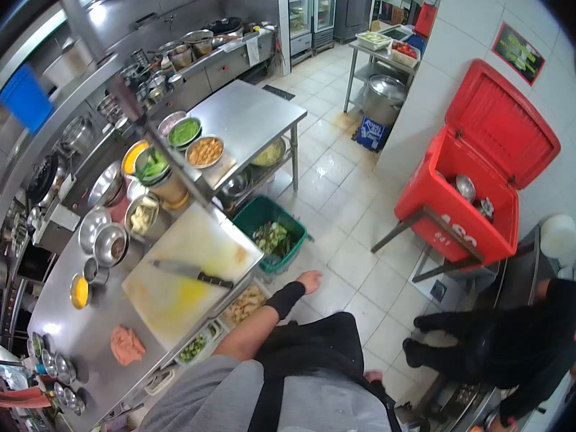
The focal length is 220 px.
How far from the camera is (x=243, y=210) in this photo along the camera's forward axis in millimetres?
1353

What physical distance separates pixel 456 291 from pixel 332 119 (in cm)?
212.1

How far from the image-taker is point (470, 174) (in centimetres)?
100.2

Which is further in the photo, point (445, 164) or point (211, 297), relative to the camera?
point (445, 164)

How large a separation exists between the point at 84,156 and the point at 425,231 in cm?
255.4

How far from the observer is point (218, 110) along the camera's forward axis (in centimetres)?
109.2

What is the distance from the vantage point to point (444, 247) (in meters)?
1.040

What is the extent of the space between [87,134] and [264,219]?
6.579ft

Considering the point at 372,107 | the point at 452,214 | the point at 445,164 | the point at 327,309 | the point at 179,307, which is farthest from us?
the point at 372,107

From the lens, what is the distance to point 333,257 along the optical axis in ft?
5.321

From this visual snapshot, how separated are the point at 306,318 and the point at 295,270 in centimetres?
35.6

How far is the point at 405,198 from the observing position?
1041 millimetres

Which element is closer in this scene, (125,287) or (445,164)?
(125,287)

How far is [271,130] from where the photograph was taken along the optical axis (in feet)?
3.349

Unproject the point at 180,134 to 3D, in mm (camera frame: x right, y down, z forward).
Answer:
(-499, -388, 902)

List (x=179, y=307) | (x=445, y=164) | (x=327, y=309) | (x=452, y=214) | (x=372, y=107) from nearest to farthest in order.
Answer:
(x=179, y=307) → (x=452, y=214) → (x=445, y=164) → (x=327, y=309) → (x=372, y=107)

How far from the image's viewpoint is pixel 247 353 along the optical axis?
382mm

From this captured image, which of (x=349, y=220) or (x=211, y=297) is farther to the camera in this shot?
(x=349, y=220)

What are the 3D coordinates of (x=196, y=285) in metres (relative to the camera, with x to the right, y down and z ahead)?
(-0.321, 0.244, 0.703)

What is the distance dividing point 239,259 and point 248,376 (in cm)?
50.2

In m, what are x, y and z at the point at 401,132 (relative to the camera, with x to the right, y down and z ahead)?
(0.826, -0.612, 1.374)

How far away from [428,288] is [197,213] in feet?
5.717

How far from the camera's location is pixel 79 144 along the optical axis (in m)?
1.307
